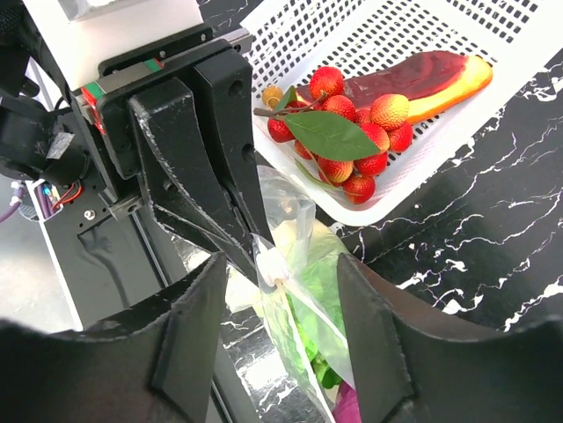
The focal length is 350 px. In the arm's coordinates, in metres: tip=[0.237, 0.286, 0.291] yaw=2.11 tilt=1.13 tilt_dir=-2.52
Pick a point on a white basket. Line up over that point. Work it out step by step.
White basket: pixel (361, 37)
Spot straight below the gripper: (291, 267)
Error right in the image ≈ 0.066 m
Error up in the image ≈ 0.334 m
Image right, in the arm's axes = (cos(yaw), sin(yaw)) = (cos(2.11), sin(2.11)) = (-0.513, 0.858)
Image up, in the arm's axes = (-sin(yaw), cos(yaw)) = (-0.858, -0.513)
Move = error right * image right + error up * image up = 0.066 * (-0.513, 0.858) + 0.334 * (-0.858, -0.513) = (-0.320, -0.115) m
New position = tip + move = (0.237, 0.286) + (-0.320, -0.115) = (-0.083, 0.171) m
Length of the move = sqrt((-0.320)^2 + (-0.115)^2) = 0.340 m
Lined up to begin with (within 0.02 m)? 0.340 >= 0.02, so no
